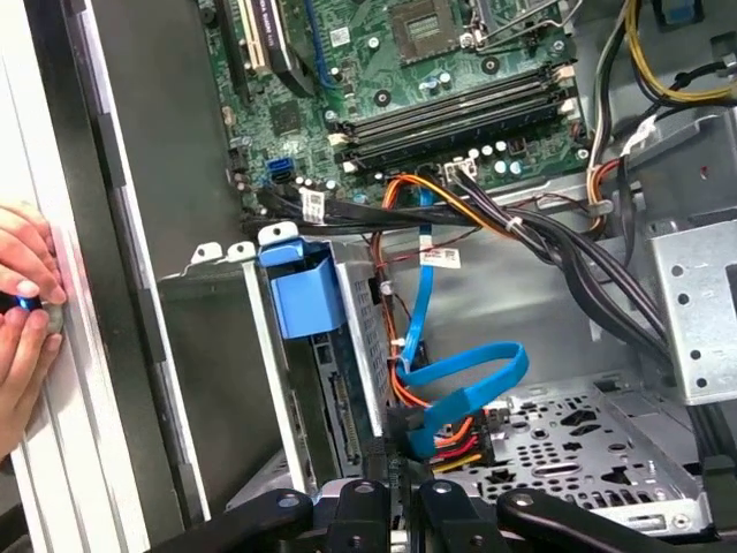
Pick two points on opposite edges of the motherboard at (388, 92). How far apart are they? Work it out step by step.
Actual size ≈ 24.3 cm
Opposite edges: (222, 108), (574, 75)
Size in pixels = √((574 − 222)² + (108 − 75)²) = 354 px
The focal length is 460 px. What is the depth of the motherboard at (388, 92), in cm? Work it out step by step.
Depth = focal length × actual size ÷ size in pixels = 460 × 24.3 ÷ 354 = 31.6 cm
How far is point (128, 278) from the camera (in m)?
0.189
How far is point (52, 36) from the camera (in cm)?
18.9
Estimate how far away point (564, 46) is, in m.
0.295
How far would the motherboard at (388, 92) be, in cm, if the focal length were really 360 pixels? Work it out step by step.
Depth = focal length × actual size ÷ size in pixels = 360 × 24.3 ÷ 354 = 24.7 cm
